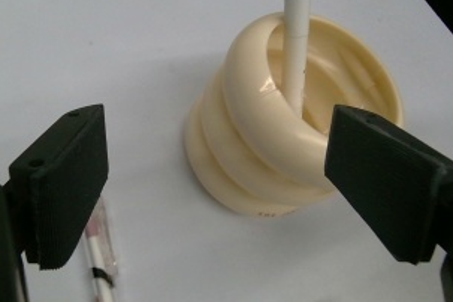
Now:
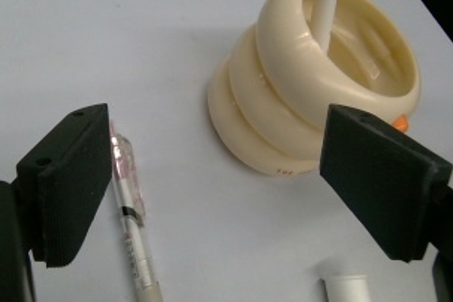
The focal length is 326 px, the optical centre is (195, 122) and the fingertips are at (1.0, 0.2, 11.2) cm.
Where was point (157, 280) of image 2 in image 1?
out of view
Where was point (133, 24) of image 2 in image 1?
[107, 61]
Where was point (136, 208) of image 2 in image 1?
[107, 268]
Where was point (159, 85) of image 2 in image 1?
[133, 125]
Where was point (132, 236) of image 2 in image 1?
[102, 299]
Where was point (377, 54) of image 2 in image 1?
[361, 85]
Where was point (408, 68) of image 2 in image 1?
[392, 100]
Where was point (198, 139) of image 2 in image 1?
[175, 181]
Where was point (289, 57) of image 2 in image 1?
[254, 108]
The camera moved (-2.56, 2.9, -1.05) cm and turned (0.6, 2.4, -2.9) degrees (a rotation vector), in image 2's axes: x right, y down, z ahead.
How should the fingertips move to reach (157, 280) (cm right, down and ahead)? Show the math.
Match in image 1: out of view, so can't triangulate
Depth: about 17.4 cm
Right of the camera = (x - centre x) * depth / focal length = (157 - 195) * 17.4 / 326 = -2.0 cm
Down from the camera = (y - centre y) * depth / focal length = (280 - 122) * 17.4 / 326 = 8.4 cm
From the fingertips = (right, down, depth) - fingertips = (-2.0, 8.4, 17.4) - (1.0, 0.2, 11.2) = (-3.0, 8.2, 6.2) cm
Between the fingers? no
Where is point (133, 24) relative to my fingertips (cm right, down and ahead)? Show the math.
Match in image 1: (107, 61)
Lens distortion: small
Without the rotation = (107, 61) rotated by (-0.6, -2.4, 2.9) degrees = (96, 59)
Disparity in x = 96 - 133 = -37 px
Pixels from centre = 96 - 195 = -99 px
Depth = (focal length * move right - pixels from centre * move ahead) / disparity = (326 * (-2.56) - (-99) * (-1.05)) / (-37) = (-834.56 - 103.95) / (-37) = -938.51 / (-37) = 25.4 cm
Right of the camera = (x - centre x) * depth / focal length = (133 - 195) * 25.4 / 326 = -4.8 cm
Down from the camera = (y - centre y) * depth / focal length = (24 - 122) * 25.4 / 326 = -7.6 cm
From the fingertips = (right, down, depth) - fingertips = (-4.8, -7.6, 25.4) - (1.0, 0.2, 11.2) = (-5.8, -7.8, 14.2) cm
Between the fingers? no
